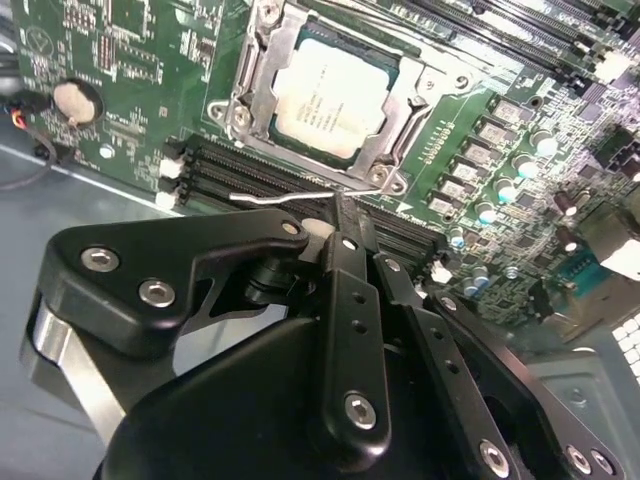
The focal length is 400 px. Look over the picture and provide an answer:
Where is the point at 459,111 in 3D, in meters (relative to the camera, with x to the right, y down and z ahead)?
(0.062, -0.055, 0.172)

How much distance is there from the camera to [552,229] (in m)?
0.202

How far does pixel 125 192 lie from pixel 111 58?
2.80 inches

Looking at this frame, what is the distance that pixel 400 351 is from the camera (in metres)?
0.093

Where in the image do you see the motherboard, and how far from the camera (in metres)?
[111,60], 0.181 metres

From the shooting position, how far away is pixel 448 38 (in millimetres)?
154

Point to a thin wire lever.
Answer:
[264,200]

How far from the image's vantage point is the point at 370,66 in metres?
0.159

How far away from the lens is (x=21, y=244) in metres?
0.176

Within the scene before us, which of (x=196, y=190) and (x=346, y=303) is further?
(x=196, y=190)

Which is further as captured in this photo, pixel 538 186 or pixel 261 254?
pixel 538 186

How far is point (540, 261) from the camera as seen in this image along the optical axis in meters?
0.216

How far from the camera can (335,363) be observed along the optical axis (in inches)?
2.72

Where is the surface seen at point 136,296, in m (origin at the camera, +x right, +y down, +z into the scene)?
(-0.031, 0.010, 0.067)

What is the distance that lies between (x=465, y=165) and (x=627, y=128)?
0.221 ft

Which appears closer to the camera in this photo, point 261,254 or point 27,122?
point 261,254

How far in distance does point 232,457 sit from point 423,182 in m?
0.167

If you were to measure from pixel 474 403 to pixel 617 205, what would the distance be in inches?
6.53

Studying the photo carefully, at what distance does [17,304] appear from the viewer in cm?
15.7
